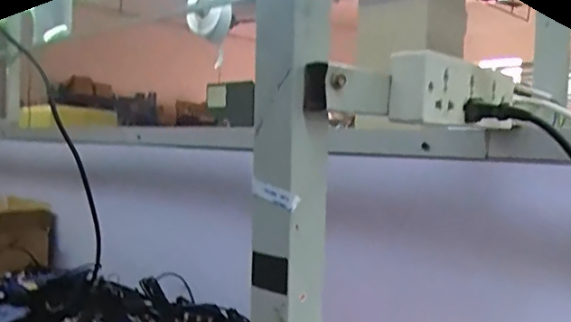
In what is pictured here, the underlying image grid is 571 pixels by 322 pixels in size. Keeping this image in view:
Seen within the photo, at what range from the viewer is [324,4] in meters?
0.354

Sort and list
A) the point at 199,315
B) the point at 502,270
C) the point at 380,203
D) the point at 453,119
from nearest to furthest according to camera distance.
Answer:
the point at 453,119
the point at 380,203
the point at 502,270
the point at 199,315

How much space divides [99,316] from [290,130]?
62.8 centimetres

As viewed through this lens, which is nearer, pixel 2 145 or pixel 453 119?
pixel 453 119

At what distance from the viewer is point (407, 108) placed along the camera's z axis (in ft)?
1.227

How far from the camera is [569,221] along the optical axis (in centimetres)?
50.6

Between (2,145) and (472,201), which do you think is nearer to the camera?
(472,201)

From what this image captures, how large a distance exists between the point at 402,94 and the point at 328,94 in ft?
0.230

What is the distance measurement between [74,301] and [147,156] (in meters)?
0.297

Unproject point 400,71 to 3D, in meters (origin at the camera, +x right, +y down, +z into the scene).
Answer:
(0.081, -0.063, 0.376)

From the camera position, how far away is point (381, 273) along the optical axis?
1.655 feet

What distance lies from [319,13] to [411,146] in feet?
0.885

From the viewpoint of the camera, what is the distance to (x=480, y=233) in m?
0.509

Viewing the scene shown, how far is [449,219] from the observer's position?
49.9 centimetres

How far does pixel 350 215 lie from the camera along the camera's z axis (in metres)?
0.461

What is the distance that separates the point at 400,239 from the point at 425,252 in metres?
0.032

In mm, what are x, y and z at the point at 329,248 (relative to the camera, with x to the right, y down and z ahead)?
(38, 76, 467)

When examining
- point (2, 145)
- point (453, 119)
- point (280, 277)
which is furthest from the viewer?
point (2, 145)

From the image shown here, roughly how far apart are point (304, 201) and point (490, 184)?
22.7 centimetres

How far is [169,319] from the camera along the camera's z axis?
2.575ft

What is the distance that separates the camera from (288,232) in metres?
0.343

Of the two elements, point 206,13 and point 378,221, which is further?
point 206,13

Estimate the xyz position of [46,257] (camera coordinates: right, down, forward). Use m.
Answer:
(-0.573, 0.231, 1.284)
